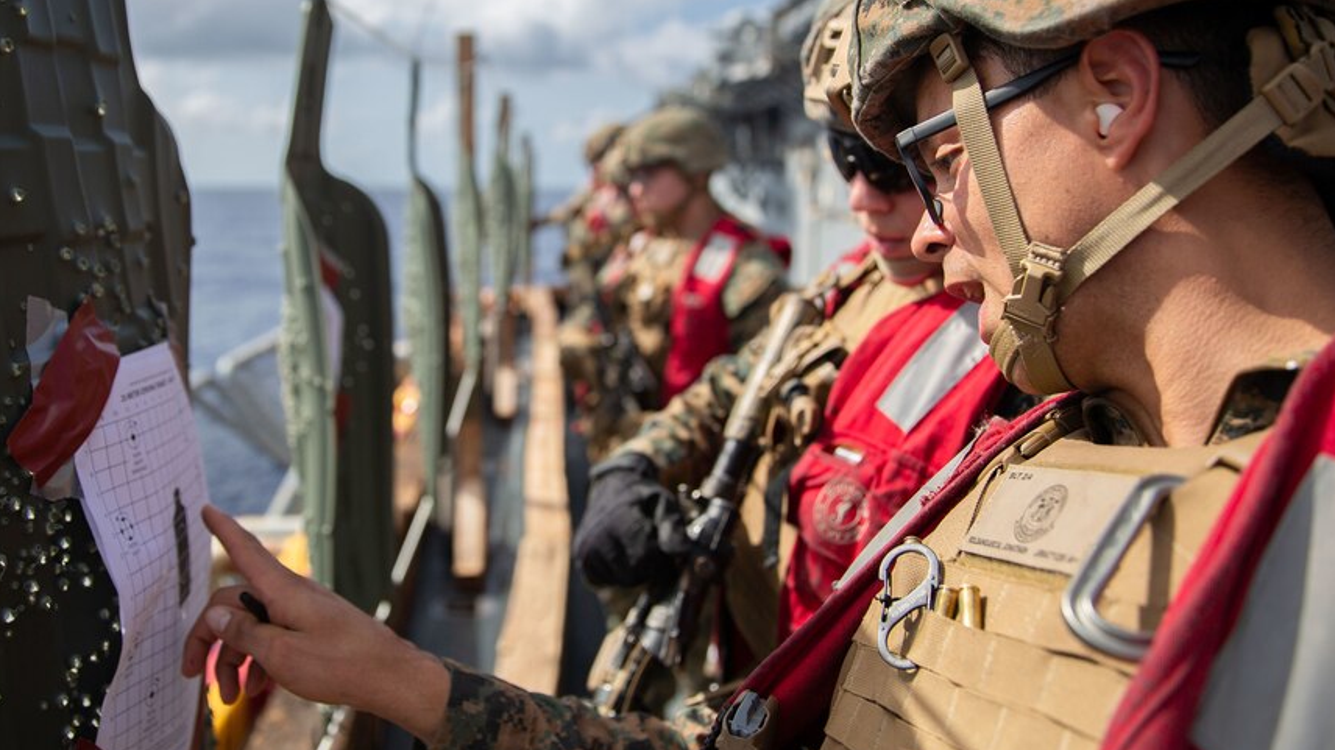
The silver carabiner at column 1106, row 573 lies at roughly 57.5 cm from the camera.
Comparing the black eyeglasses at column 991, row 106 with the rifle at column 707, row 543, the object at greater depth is the rifle.
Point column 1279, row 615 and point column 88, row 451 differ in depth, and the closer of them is point column 1279, row 615.
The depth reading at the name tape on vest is 63.8 cm.
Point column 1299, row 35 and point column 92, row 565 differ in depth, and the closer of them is point column 1299, row 35.
